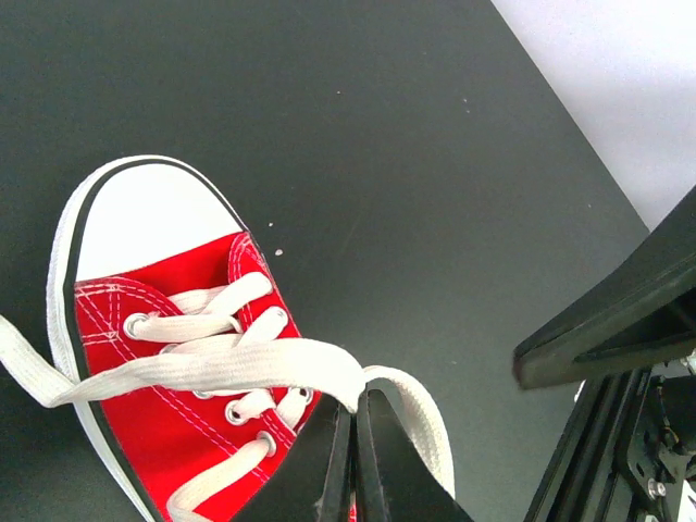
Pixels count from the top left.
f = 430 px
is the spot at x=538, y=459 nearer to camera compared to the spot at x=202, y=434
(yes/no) no
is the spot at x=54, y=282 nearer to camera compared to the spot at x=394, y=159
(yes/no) yes
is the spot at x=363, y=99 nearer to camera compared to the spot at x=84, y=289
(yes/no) no
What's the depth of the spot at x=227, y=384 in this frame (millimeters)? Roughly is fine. around 91 millimetres
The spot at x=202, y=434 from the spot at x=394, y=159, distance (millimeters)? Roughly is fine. around 243 millimetres
